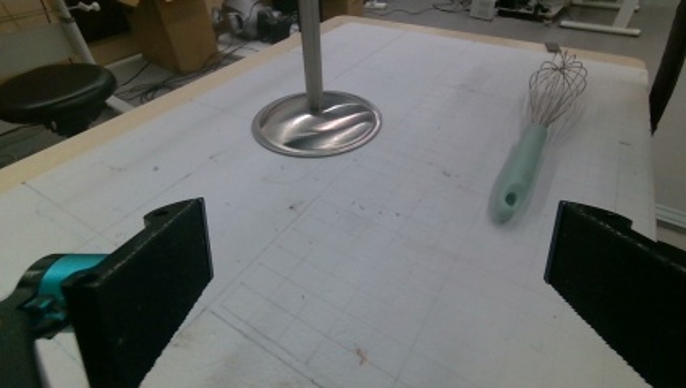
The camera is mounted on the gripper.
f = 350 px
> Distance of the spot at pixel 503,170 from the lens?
13.1in
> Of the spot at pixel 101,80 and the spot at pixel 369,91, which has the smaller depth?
the spot at pixel 369,91
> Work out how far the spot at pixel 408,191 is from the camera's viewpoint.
12.3in
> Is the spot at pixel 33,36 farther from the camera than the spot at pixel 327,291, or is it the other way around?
the spot at pixel 33,36
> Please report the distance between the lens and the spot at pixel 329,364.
7.9in
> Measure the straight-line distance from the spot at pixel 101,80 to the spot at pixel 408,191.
43.5in
